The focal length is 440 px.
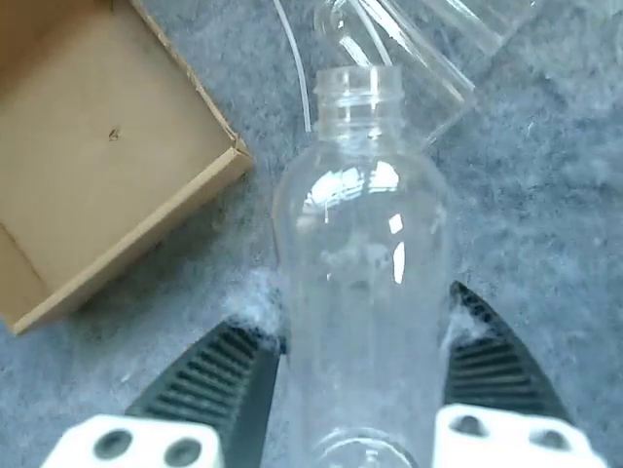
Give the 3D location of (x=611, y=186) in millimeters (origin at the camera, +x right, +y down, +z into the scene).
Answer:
(161, -25, 235)

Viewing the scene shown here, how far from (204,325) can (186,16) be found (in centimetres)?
18.3

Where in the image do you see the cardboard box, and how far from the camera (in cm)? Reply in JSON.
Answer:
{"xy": [186, 209], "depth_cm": 23.9}

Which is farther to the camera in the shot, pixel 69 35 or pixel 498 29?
pixel 69 35

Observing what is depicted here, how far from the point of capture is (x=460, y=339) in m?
0.10

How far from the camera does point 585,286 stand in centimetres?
23.6

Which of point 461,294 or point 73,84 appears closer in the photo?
point 461,294

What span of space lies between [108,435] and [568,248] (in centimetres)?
23.9

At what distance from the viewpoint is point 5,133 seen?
270mm

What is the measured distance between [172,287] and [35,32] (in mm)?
178

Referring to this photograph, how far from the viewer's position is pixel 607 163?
0.24 m

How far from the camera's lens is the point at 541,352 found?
0.779ft

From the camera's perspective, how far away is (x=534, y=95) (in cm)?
24.0

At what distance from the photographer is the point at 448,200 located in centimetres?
24.4

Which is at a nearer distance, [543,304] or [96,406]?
[543,304]

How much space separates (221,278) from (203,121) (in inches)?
3.65

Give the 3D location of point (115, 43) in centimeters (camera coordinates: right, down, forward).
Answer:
(-11.7, -11.4, 26.4)

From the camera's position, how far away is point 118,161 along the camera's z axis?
264 millimetres
